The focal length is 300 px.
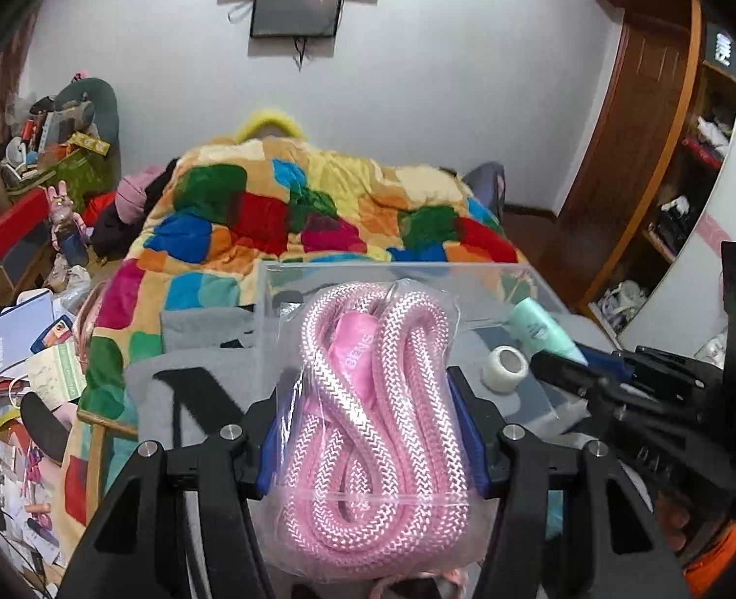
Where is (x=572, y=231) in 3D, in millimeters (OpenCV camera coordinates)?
(1609, -533, 1927)

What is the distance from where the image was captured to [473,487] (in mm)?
70

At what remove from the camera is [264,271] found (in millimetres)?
203

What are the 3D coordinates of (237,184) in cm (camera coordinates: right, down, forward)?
(-26.6, -23.2, 53.7)

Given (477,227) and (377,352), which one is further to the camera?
(477,227)

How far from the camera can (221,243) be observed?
20.39 inches

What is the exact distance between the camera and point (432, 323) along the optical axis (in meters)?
0.111

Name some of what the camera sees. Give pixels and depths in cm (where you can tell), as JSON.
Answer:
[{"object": "tube", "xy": [545, 329], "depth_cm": 15.5}, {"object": "clear plastic box", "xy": [276, 295]}, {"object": "patchwork blanket", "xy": [325, 212], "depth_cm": 68.2}]

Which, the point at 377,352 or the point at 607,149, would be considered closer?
the point at 377,352

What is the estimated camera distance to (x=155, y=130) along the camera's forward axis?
1074 mm

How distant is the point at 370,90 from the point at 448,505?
1.655 metres

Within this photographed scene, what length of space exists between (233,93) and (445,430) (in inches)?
63.68

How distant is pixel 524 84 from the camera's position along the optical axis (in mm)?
1323

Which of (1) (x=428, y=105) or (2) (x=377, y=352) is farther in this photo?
(1) (x=428, y=105)

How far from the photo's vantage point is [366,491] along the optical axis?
0.076 m

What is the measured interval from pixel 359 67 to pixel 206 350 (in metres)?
1.521

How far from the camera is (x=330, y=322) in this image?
0.366ft

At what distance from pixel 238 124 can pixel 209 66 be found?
36.9 centimetres
